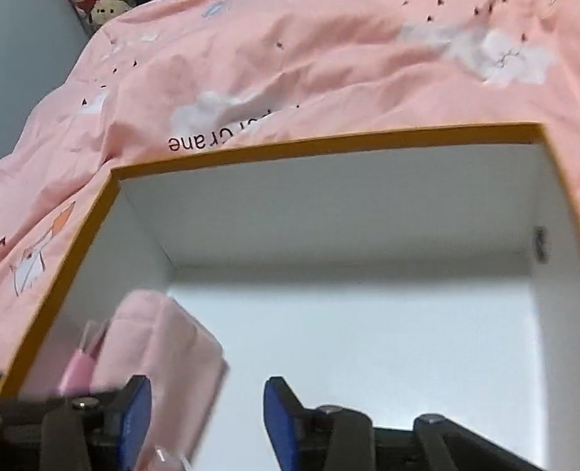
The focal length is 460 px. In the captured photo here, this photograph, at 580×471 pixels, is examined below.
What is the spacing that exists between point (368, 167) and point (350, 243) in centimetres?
7.4

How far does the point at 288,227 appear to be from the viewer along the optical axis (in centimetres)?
34.5

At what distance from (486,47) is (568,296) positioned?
0.483 meters

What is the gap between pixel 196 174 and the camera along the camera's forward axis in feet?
1.049

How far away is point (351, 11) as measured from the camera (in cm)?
59.2

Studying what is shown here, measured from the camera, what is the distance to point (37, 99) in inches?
67.72

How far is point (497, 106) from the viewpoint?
46.3 centimetres

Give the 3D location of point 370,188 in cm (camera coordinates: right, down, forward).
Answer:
(5.3, -3.1, 30.6)

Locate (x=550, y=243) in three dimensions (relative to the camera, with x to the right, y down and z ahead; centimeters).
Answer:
(16.1, 0.2, 25.7)

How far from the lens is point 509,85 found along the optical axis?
510 millimetres

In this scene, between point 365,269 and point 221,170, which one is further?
point 365,269

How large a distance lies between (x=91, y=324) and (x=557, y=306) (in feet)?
0.965

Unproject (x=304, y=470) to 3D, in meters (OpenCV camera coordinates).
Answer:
(0.004, 0.050, 0.092)

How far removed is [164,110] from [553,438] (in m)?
0.528

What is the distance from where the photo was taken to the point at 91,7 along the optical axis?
6.153 ft

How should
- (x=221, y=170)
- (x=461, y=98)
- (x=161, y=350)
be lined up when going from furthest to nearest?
1. (x=461, y=98)
2. (x=221, y=170)
3. (x=161, y=350)

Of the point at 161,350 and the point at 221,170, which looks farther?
the point at 221,170

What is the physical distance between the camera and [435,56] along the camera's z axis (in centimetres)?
54.8

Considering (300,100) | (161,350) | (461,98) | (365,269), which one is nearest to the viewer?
(161,350)

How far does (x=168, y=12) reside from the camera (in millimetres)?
1013

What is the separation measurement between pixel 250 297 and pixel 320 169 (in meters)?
0.122

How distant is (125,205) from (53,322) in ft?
0.376
